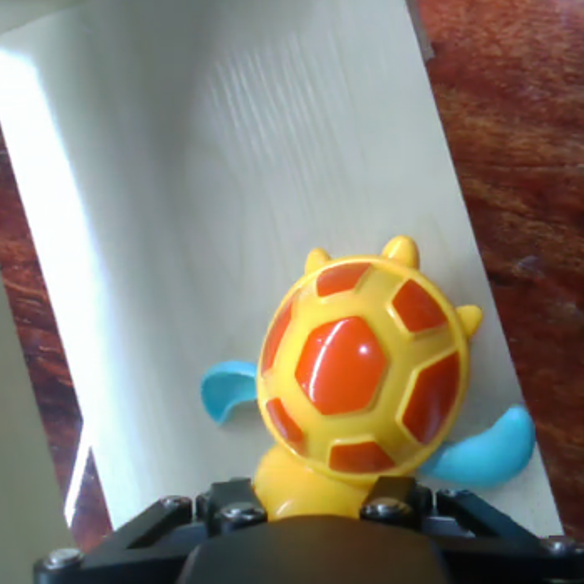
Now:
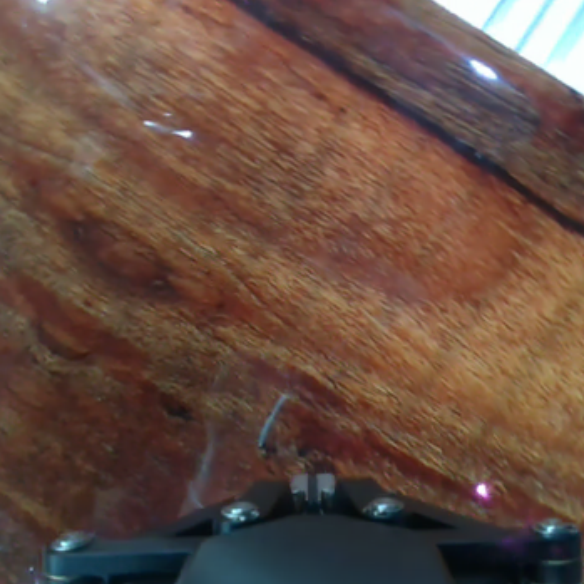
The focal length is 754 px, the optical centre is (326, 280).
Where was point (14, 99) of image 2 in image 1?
[499, 134]
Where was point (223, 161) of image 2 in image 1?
out of view
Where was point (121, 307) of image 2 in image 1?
out of view
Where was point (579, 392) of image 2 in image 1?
out of view
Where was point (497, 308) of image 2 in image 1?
out of view
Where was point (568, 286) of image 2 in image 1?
out of view
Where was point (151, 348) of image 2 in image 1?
out of view
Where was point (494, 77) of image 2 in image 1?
out of view
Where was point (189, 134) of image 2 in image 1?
out of view
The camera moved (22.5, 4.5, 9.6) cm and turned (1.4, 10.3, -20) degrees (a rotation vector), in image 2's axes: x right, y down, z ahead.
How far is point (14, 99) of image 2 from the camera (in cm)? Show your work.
Same point in image 1: (499, 134)
Lens distortion: small
Corrected for the turn = (499, 134) rotated by (-1.4, -10.3, 20) degrees = (398, 199)
Shift in x = 398 − 14 = 384 px
Pixels from centre = 398 − 326 = 72 px
Depth = (focal length × move right − pixels from centre × move ahead) / shift = (754 × 22.5 − 72 × 9.6) / 384 = (16965 − 691.2) / 384 = 16273.8 / 384 = 42.4 cm
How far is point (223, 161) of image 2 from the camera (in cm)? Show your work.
Same point in image 1: out of view, so can't triangulate
Depth by eye ≈ 42.2 cm
